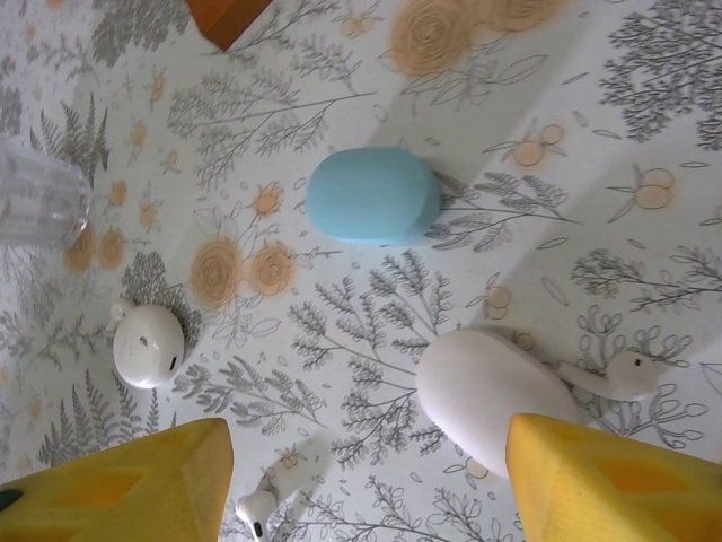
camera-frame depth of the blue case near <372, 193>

0.182 m

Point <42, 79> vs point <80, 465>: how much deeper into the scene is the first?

0.308 m

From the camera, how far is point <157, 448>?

0.076 m

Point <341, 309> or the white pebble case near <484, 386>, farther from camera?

point <341, 309>

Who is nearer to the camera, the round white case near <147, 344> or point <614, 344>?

point <614, 344>

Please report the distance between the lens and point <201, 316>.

0.261 m

